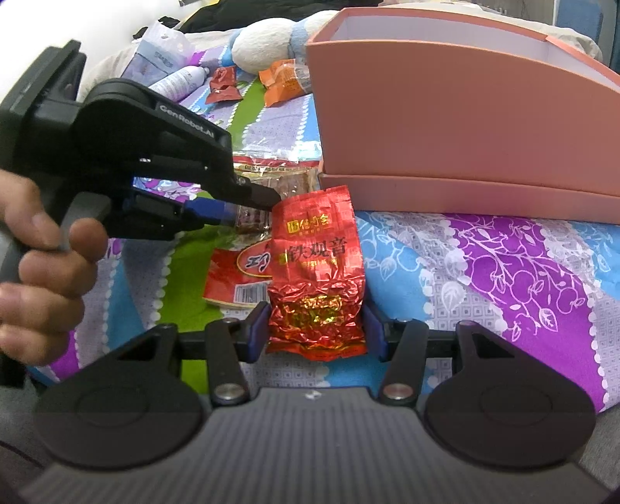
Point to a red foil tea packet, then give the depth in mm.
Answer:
(316, 271), 133 mm

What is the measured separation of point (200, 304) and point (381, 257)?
119 millimetres

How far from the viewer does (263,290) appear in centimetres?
17.3

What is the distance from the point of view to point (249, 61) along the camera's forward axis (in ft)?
1.35

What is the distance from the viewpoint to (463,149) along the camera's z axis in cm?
15.5

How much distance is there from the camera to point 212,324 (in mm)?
91

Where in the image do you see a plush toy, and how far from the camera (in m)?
(267, 46), 0.389 m

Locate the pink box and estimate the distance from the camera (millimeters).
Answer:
[445,116], 142 millimeters

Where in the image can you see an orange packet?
[286,80]

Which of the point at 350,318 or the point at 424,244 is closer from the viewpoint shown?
the point at 350,318

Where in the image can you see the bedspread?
(484, 263)

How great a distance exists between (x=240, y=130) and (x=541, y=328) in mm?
353

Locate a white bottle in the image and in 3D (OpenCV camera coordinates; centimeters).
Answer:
[178,81], at (-25.9, -30.1, 44.5)

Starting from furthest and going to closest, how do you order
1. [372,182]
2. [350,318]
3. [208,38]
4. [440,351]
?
[208,38]
[372,182]
[350,318]
[440,351]

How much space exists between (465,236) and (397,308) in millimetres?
71

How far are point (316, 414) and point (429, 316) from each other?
0.11 m

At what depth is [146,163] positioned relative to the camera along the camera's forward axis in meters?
0.13

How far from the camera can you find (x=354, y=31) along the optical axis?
0.34 m

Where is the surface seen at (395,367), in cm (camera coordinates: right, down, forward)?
(2.1, 3.3, 6.6)

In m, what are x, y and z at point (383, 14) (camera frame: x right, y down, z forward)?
(0.100, -0.326, 0.315)

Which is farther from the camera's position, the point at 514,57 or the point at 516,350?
the point at 514,57

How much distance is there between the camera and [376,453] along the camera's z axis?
0.04 m

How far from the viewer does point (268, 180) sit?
0.23 m
